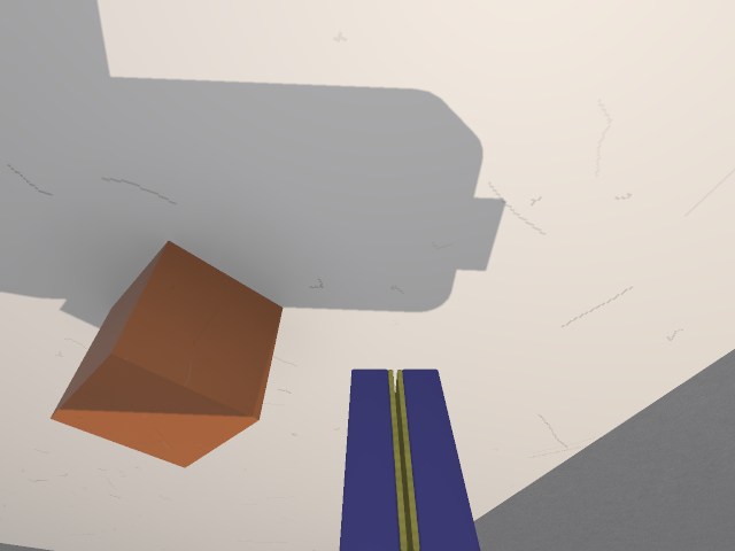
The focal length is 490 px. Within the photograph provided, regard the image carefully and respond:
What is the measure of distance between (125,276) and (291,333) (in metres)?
0.059

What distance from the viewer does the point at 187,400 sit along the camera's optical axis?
0.133 meters

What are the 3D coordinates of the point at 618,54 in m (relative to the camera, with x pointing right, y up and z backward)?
(0.056, 0.049, -0.110)

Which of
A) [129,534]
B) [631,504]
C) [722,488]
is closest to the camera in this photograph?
[129,534]

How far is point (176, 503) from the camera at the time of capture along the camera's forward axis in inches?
11.54

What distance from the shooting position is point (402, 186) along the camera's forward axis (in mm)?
135

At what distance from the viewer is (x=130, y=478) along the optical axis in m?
0.271

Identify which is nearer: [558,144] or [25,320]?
[558,144]

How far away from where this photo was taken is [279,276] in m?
0.160

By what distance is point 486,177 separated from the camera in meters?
0.132

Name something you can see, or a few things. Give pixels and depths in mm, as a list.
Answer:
- cube (176, 362): 131 mm

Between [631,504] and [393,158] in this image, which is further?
[631,504]

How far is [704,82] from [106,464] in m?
0.299

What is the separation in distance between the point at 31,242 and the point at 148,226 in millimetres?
40

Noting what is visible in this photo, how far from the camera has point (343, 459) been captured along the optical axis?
0.248 metres

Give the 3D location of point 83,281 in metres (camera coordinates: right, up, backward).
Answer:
(-0.096, -0.002, -0.165)

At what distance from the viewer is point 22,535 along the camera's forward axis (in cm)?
34.1

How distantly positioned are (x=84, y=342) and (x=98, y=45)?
0.119 meters
